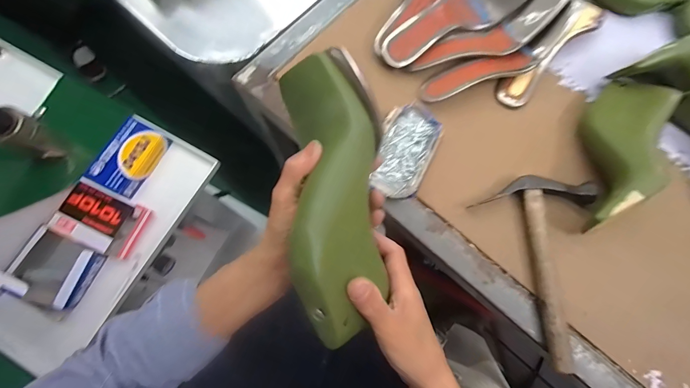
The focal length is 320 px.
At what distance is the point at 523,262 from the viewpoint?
39.9 cm

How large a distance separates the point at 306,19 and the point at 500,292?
47.9 centimetres

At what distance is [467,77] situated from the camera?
468 mm

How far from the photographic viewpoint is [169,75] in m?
1.32

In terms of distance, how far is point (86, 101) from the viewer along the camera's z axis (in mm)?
906

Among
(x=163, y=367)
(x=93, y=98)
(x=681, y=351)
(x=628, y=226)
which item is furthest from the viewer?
(x=93, y=98)

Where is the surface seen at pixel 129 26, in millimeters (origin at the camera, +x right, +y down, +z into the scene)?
(-810, -629, 1214)

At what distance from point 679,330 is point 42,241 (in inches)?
33.97

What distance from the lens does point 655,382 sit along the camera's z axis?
0.36m

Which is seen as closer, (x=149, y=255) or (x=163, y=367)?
(x=163, y=367)

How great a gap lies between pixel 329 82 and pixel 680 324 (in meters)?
0.50

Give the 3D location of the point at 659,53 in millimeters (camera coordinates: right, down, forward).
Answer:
(398, -177, 409)

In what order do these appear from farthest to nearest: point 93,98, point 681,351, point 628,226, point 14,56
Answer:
point 93,98, point 14,56, point 628,226, point 681,351

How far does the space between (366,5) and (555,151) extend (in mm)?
360

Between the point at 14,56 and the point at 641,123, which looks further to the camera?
the point at 14,56

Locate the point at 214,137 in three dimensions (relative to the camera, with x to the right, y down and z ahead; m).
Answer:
(-0.587, -0.256, 1.459)

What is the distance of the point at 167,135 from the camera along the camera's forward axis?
1.794ft

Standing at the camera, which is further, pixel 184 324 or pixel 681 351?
pixel 681 351

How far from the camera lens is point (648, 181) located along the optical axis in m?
0.36

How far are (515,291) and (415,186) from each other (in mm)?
176

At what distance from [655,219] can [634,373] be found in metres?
0.20

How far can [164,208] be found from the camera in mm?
516

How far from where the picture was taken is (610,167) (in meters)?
0.40
